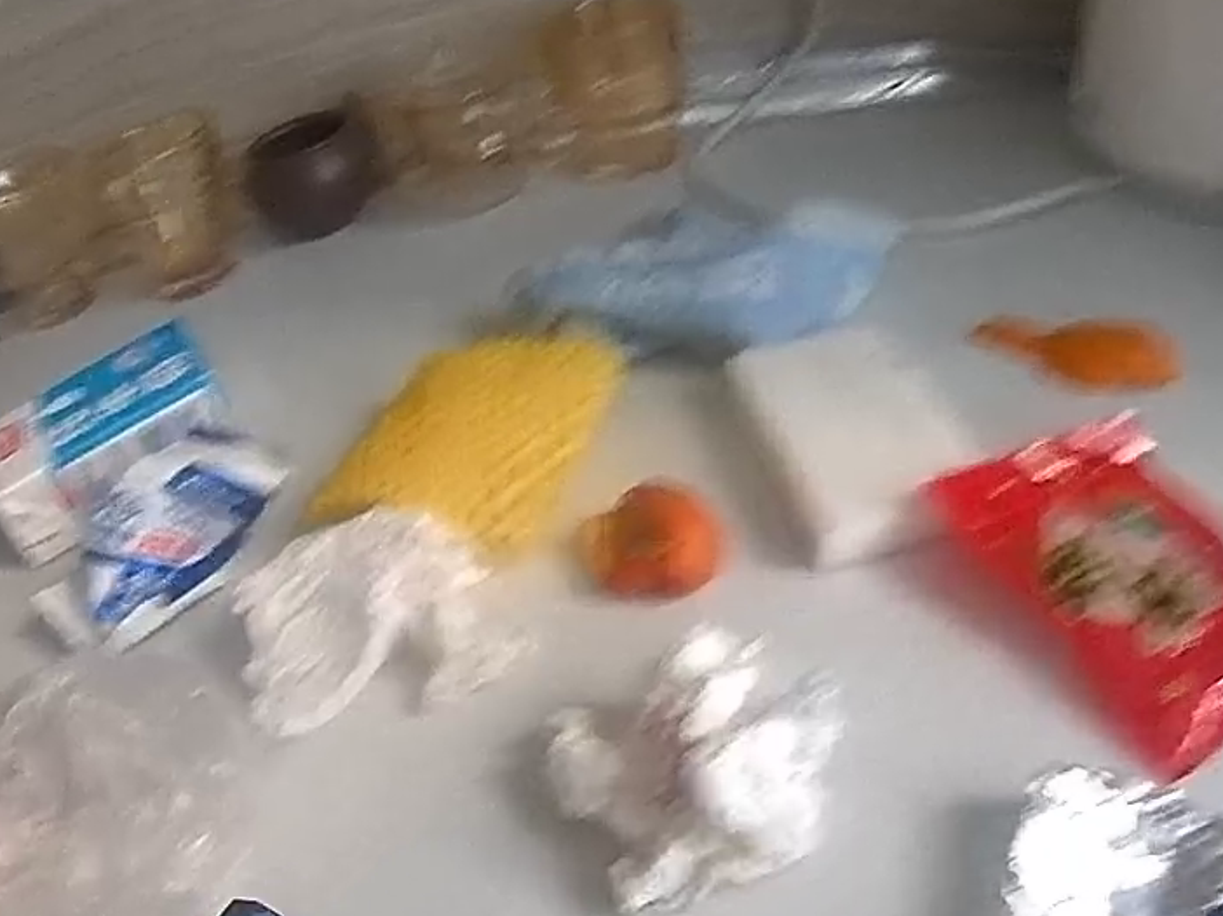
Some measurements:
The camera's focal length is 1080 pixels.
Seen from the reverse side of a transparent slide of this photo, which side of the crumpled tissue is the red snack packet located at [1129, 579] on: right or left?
left
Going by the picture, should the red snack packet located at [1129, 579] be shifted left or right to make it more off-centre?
right
